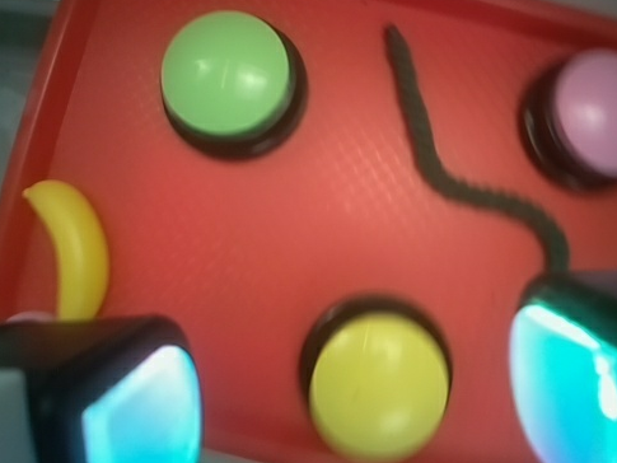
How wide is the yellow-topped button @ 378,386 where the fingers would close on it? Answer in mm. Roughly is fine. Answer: 77mm
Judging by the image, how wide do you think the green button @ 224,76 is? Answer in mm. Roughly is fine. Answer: 71mm
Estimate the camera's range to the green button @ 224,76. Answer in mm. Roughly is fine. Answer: 228mm
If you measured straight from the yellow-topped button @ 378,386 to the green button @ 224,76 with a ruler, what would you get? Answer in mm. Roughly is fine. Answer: 182mm
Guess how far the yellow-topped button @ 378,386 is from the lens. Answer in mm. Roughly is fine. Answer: 210mm
